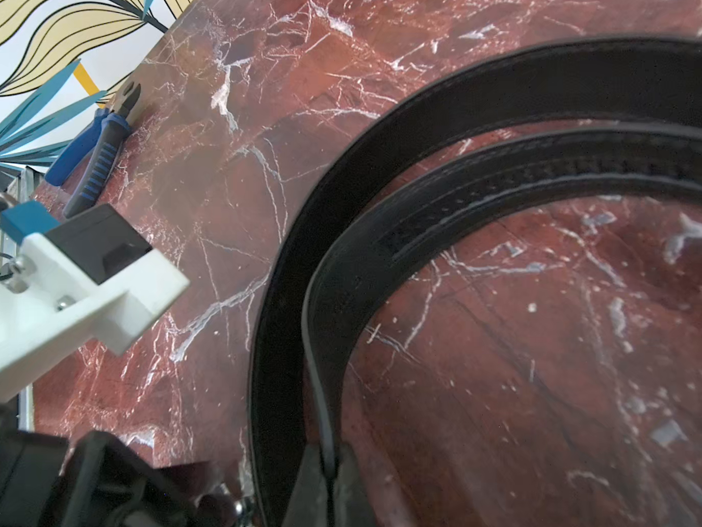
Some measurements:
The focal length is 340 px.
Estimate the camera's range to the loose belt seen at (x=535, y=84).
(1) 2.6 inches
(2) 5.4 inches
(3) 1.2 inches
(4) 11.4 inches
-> (2)
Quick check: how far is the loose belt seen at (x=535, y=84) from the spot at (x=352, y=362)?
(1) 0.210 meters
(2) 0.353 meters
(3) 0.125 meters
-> (3)
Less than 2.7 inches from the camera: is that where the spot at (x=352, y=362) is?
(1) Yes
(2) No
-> (2)
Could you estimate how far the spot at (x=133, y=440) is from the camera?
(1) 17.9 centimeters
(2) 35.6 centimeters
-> (1)
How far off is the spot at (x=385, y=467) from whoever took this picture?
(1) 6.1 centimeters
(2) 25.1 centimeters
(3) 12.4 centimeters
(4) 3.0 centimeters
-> (3)
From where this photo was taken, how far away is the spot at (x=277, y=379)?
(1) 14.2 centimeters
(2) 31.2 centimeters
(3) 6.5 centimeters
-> (1)
